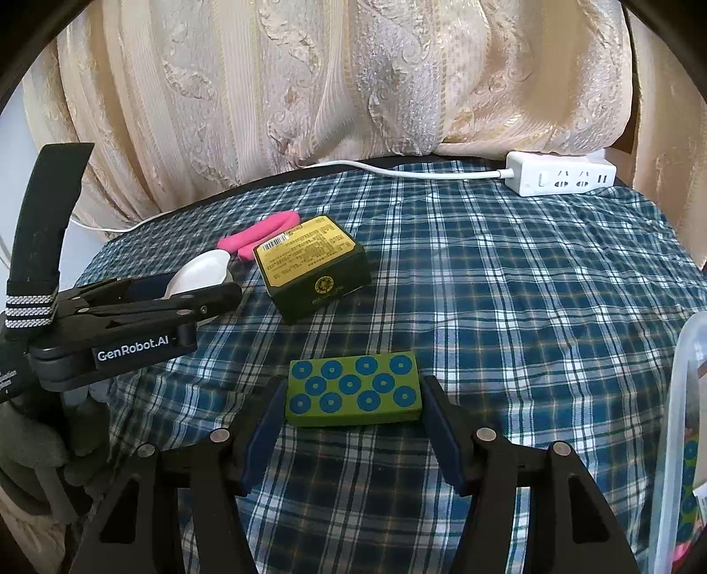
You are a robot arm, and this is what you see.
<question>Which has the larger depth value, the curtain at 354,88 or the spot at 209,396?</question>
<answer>the curtain at 354,88</answer>
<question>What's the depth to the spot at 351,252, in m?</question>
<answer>0.164m</answer>
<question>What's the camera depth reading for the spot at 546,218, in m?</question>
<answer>0.199m</answer>
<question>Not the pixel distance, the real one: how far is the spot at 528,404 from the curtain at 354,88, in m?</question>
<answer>0.323m</answer>
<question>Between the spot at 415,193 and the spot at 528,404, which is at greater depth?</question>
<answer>the spot at 415,193</answer>
